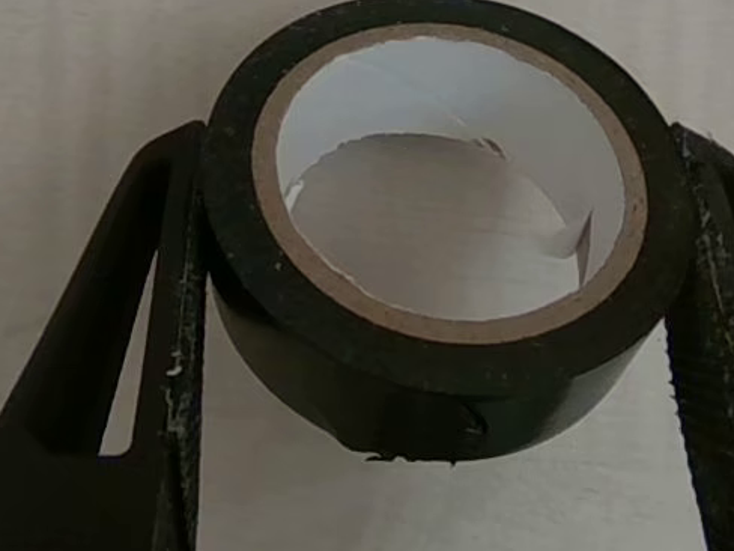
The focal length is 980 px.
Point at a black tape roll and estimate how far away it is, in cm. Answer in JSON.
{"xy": [417, 384], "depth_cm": 9.2}
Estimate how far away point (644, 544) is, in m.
0.160
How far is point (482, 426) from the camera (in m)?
0.095
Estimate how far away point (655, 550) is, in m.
0.160
